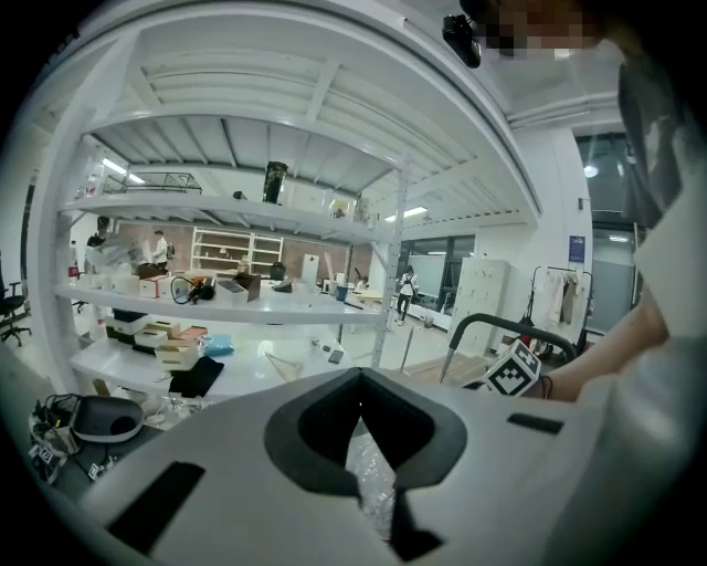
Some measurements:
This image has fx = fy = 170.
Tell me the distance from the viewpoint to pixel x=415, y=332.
It's roughly 3.58m from the lens.

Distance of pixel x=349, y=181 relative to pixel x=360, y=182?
0.08m or so.

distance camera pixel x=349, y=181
About 1.09m.

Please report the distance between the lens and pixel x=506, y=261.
Depth: 2.41m.

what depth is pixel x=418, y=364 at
Looks like 2.05m.

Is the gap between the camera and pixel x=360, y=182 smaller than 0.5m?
No

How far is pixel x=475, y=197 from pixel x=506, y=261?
Around 1.29m.

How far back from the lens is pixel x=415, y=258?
The camera is 5.08m from pixel x=415, y=258.

